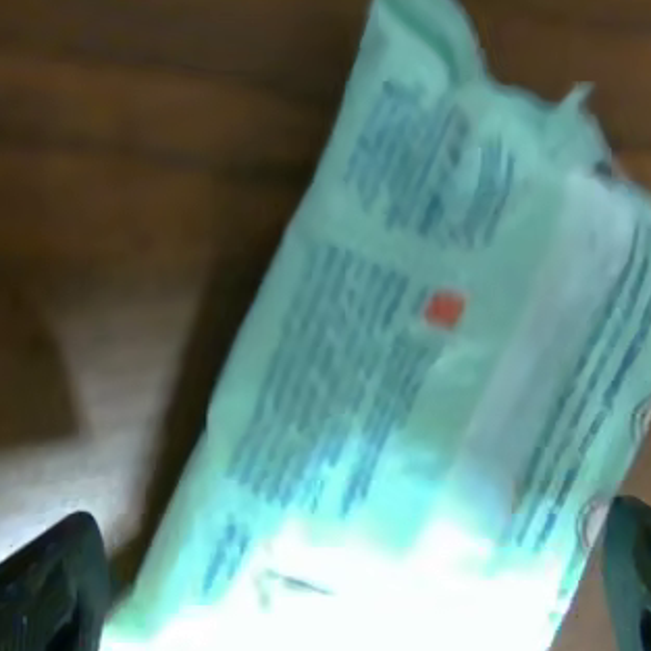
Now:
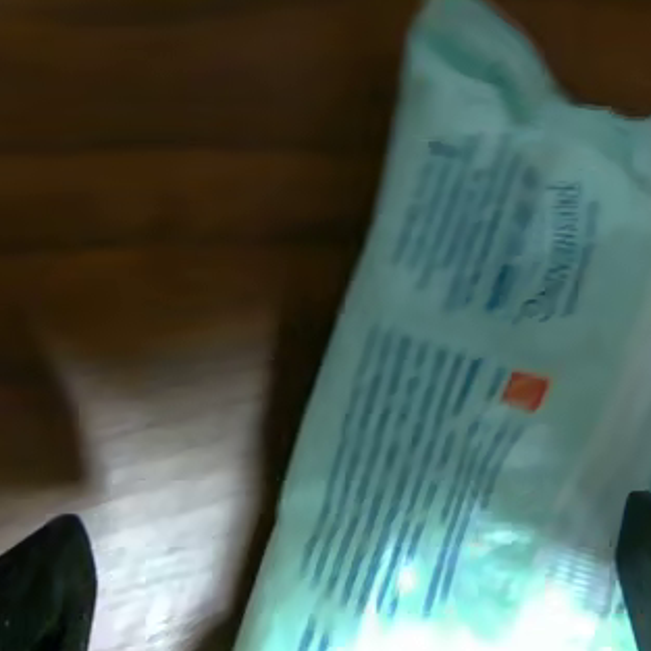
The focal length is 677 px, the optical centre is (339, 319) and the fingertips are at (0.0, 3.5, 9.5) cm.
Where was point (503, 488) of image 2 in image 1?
[423, 399]
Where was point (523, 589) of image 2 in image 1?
[430, 501]
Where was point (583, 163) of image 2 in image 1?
[505, 124]
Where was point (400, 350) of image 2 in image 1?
[343, 261]
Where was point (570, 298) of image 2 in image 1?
[488, 231]
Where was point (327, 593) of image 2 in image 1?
[255, 490]
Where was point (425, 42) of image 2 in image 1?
[385, 2]
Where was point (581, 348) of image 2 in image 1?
[495, 276]
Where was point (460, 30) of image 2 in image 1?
out of view
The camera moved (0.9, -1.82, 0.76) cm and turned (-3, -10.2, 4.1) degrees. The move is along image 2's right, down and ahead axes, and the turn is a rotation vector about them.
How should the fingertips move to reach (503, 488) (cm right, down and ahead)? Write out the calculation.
Match in image 1: (423, 399)
Lens distortion: small
Without the rotation = (423, 399) rotated by (3, 10.2, -4.1) degrees = (553, 355)
Disparity in y = 355 - 488 = -133 px
Pixels from centre = 355 - 319 = 36 px
Depth = (focal length · move down - pixels from centre · move ahead) / disparity = (677 · (-1.82) - 36 · 0.76) / (-133) = (-1232.14 - 27.36) / (-133) = -1259.5 / (-133) = 9.5 cm
Right of the camera = (x - centre x) · depth / focal length = (503 - 339) · 9.5 / 677 = 2.3 cm
Down from the camera = (y - centre y) · depth / focal length = (488 - 319) · 9.5 / 677 = 2.4 cm
From the fingertips = (right, down, depth) - fingertips = (2.3, 2.4, 9.5) - (0.0, 3.5, 9.5) = (2.3, -1.1, 0.0) cm
Between the fingers? maybe
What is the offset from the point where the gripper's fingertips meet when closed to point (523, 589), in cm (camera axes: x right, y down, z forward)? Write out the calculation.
Match in image 1: (430, 501)
Lens distortion: small
Without the rotation = (430, 501) rotated by (3, 10.2, -4.1) degrees = (567, 459)
Disparity in y = 459 - 589 = -130 px
Pixels from centre = 459 - 319 = 140 px
Depth = (focal length · move down - pixels from centre · move ahead) / disparity = (677 · (-1.82) - 140 · 0.76) / (-130) = (-1232.14 - 106.4) / (-130) = -1338.54 / (-130) = 10.3 cm
Right of the camera = (x - centre x) · depth / focal length = (523 - 339) · 10.3 / 677 = 2.8 cm
Down from the camera = (y - centre y) · depth / focal length = (589 - 319) · 10.3 / 677 = 4.1 cm
From the fingertips = (right, down, depth) - fingertips = (2.8, 4.1, 10.3) - (0.0, 3.5, 9.5) = (2.8, 0.6, 0.8) cm
Between the fingers? maybe
